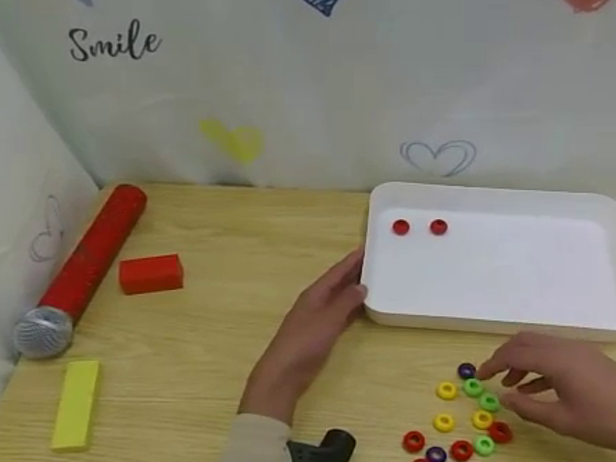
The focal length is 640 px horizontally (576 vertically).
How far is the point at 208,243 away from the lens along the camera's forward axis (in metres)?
0.73

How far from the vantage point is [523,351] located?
0.50 meters

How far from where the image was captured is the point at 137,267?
670 mm

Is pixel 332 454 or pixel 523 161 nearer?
pixel 332 454

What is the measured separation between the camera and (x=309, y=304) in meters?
0.58

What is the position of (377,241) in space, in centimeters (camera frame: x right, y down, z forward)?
(7.7, 1.4, 70.9)

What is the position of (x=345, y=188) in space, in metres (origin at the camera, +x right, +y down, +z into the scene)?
(0.044, -0.056, 0.761)

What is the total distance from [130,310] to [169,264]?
65mm

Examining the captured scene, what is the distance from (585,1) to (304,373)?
413 mm

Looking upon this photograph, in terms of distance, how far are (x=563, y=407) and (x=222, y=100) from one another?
44.4 cm

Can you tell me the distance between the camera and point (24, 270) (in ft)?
2.01

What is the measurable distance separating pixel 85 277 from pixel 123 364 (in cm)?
11.6

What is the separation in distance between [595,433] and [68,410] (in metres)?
0.43

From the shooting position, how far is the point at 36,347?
616mm

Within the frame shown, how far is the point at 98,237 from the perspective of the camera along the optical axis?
2.259 feet

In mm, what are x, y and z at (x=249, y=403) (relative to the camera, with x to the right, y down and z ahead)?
(-48, 158, 531)

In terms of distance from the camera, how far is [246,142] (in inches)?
27.98

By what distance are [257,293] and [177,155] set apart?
0.679ft

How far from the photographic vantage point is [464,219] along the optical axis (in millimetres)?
708
